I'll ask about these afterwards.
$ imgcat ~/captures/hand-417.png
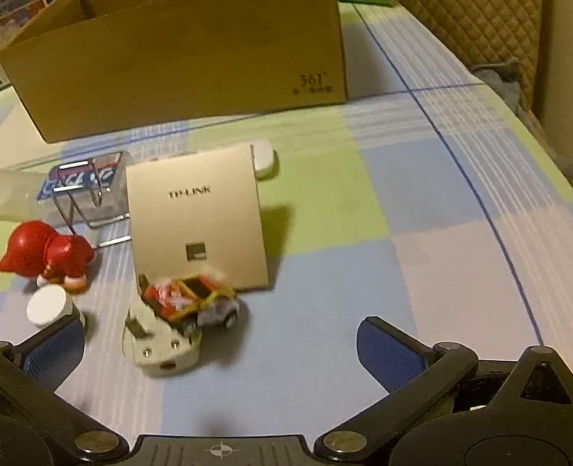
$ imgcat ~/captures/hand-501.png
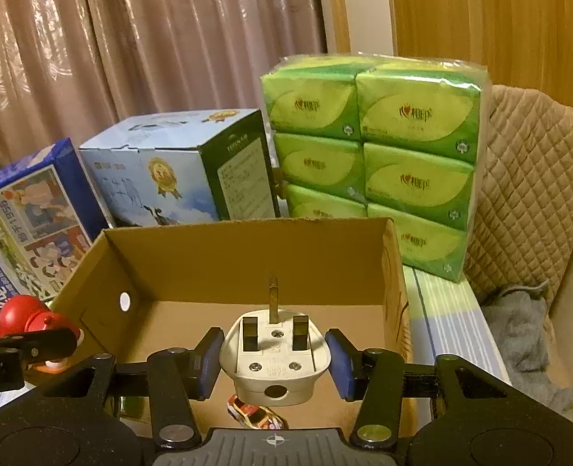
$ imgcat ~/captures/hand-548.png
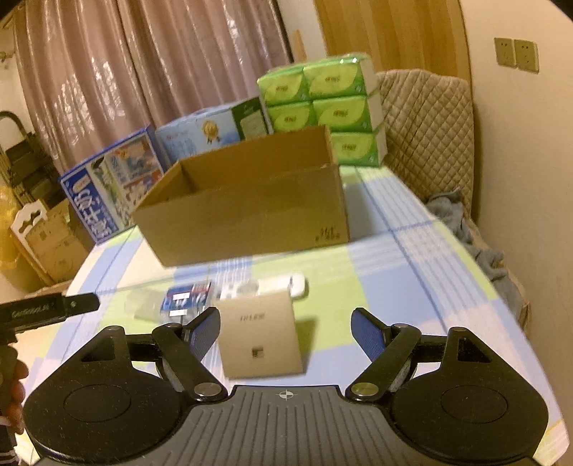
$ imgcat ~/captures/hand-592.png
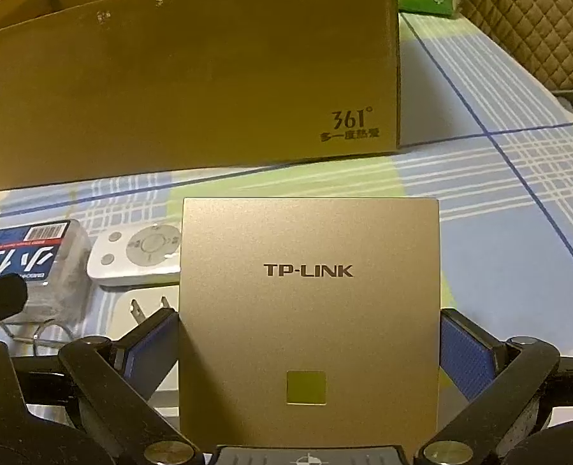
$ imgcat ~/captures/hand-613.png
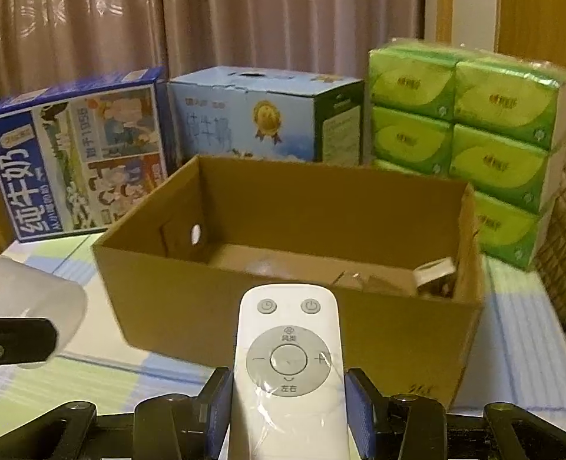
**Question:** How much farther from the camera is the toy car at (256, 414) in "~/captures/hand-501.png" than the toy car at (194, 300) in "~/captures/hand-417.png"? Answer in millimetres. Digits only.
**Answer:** 69

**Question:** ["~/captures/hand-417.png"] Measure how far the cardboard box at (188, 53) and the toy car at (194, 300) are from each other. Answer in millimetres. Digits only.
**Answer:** 233

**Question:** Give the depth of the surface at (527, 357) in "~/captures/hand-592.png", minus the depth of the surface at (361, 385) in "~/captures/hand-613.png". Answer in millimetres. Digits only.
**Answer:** -32

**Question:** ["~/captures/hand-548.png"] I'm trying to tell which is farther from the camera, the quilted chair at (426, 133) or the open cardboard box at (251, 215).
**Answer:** quilted chair

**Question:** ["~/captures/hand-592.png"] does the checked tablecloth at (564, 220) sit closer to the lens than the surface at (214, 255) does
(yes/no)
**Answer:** no

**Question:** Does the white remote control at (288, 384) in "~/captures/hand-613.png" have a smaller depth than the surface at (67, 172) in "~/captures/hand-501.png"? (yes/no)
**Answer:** yes

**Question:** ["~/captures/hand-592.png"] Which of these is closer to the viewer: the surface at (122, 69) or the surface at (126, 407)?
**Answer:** surface at (126, 407)

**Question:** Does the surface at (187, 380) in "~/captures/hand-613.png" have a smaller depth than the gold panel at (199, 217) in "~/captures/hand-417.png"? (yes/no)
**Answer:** no

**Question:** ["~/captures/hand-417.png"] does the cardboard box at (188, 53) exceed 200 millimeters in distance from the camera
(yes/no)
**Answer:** yes

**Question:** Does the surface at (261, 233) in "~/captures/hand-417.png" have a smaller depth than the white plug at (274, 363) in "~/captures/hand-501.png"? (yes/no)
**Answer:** no

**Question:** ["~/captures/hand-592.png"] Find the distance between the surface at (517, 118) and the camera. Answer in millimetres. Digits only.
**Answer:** 314

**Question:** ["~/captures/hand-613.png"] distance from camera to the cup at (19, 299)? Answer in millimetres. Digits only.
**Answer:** 165

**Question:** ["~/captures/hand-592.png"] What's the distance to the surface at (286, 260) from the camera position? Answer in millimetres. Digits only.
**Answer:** 137

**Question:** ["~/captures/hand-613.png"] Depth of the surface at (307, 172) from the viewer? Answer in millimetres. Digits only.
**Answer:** 498

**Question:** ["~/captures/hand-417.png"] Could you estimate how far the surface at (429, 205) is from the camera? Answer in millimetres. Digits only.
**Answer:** 289

